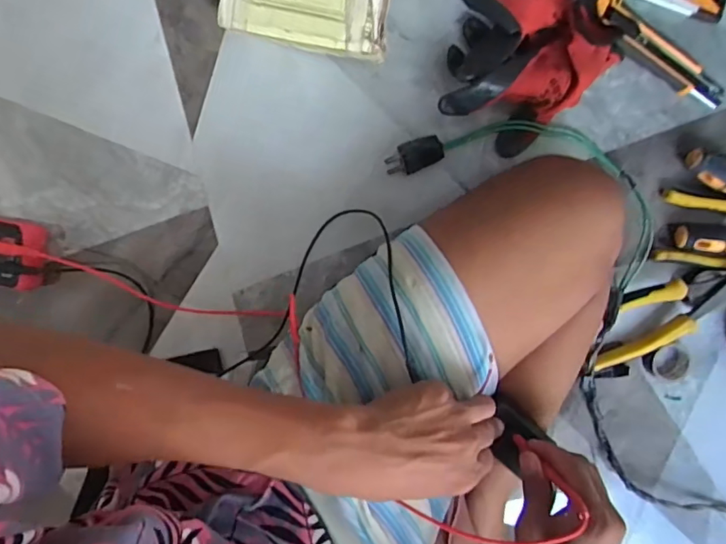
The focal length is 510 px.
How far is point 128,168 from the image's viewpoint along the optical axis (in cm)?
49.0

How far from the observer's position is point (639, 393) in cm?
54.4

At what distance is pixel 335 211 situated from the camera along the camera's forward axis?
1.614 ft

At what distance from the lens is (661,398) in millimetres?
540

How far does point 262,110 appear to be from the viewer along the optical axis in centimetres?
48.8

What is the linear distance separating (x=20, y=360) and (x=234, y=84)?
302 mm

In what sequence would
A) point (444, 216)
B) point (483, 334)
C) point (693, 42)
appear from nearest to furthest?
point (483, 334)
point (444, 216)
point (693, 42)

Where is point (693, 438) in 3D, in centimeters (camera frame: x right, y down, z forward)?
(53.3, 26.9, 78.3)

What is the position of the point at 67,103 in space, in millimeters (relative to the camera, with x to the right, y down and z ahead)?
(-267, -153, 481)

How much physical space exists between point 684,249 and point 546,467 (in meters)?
0.267

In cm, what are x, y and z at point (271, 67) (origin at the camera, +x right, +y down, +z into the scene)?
(-8.4, -19.1, 48.1)

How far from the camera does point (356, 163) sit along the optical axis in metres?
0.486

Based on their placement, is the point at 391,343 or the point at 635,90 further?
the point at 635,90

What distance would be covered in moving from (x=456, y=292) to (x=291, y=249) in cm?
19.3

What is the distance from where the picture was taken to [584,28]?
41.0 centimetres

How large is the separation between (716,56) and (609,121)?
0.119 metres

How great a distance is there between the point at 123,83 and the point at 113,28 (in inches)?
1.89

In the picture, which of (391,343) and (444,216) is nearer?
(391,343)

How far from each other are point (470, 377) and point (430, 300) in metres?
0.070

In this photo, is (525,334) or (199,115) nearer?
(525,334)

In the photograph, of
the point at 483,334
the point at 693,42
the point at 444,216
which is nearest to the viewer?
the point at 483,334

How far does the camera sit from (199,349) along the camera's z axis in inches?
20.18

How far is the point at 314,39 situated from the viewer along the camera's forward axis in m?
0.433
